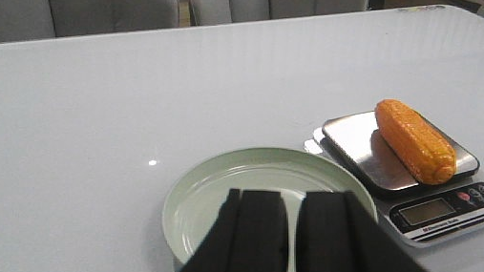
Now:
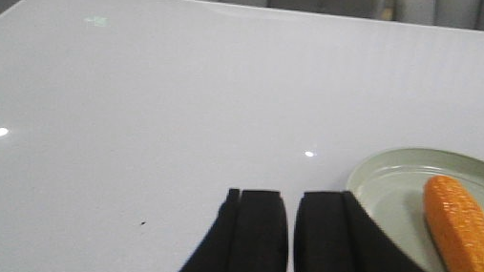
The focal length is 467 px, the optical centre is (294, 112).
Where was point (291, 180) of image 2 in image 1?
[110, 220]
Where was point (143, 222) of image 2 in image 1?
out of view
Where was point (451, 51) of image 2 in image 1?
[247, 45]
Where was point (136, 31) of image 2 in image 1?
out of view
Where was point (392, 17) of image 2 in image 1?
[192, 18]
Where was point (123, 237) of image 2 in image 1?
out of view
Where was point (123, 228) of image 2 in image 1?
out of view
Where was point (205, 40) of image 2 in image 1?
out of view
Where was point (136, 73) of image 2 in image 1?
out of view
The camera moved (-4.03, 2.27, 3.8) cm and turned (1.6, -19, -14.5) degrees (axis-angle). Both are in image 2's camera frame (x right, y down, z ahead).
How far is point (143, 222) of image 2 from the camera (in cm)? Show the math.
Match in image 1: out of view, so can't triangulate
Depth ≈ 37.6 cm
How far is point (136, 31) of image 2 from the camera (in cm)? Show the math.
Match in image 1: out of view, so can't triangulate
Depth ≈ 68.6 cm
